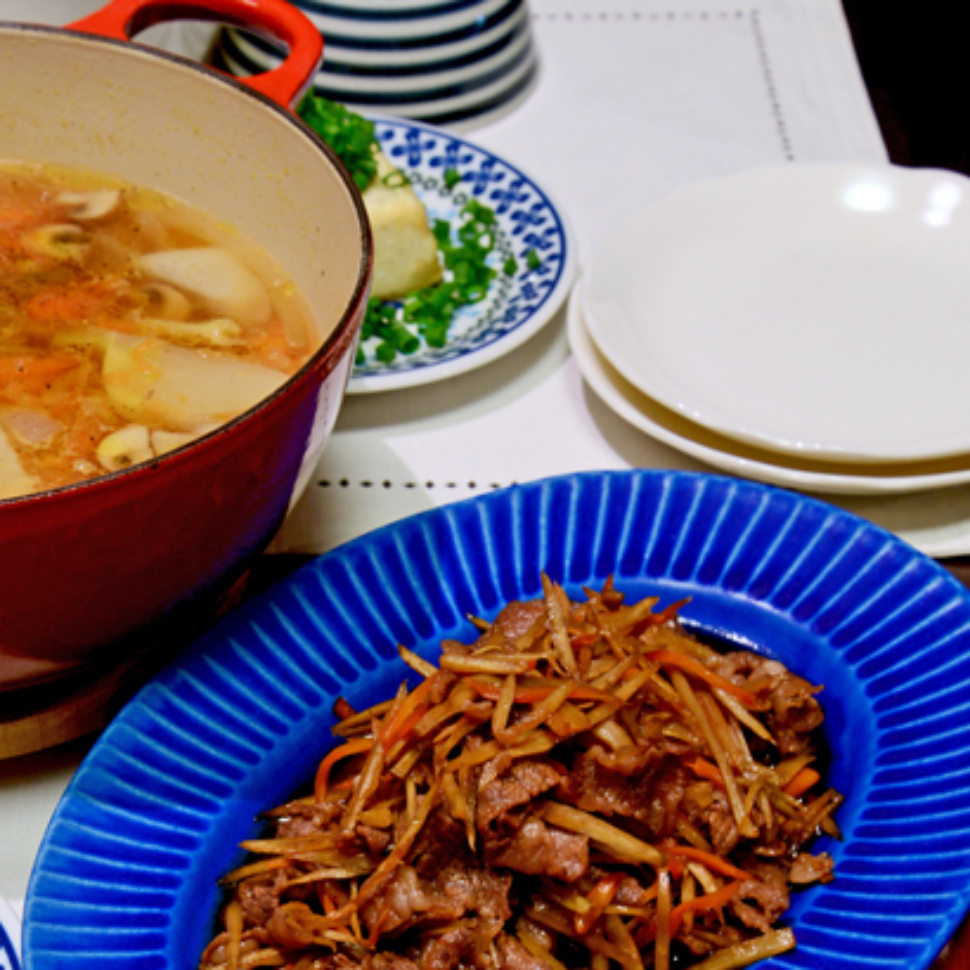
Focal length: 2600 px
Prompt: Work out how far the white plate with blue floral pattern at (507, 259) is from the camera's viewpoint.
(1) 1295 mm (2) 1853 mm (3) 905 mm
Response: (3)

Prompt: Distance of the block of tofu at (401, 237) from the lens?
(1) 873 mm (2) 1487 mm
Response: (1)

